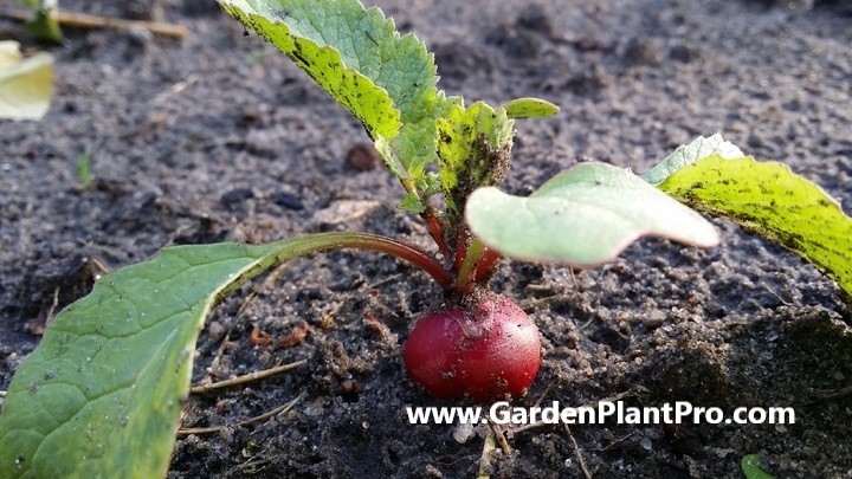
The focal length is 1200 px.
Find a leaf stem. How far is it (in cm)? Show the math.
Pixel: (380, 247)
Edge pixels: (303, 237), (451, 274)
Size in pixels = √((451 − 303)² + (274 − 237)²) = 153 px
Real size ≈ 2.9 cm
Depth = focal length × real size ÷ size in pixels = 1200 × 2.9 ÷ 153 = 22.7 cm
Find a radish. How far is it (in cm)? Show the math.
Pixel: (475, 351)
Edge pixels: (405, 360), (540, 343)
Size in pixels = √((540 − 405)² + (360 − 343)²) = 136 px
Real size ≈ 2.5 cm
Depth = focal length × real size ÷ size in pixels = 1200 × 2.5 ÷ 136 = 22.1 cm
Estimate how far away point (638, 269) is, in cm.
25.9
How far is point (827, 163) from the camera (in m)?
0.286
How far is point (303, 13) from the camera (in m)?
0.236
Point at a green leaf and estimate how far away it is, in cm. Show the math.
Pixel: (582, 217)
Edge pixels: (469, 219), (701, 217)
Size in pixels = √((701 − 469)² + (219 − 217)²) = 232 px
Real size ≈ 3.5 cm
Depth = focal length × real size ÷ size in pixels = 1200 × 3.5 ÷ 232 = 18.1 cm
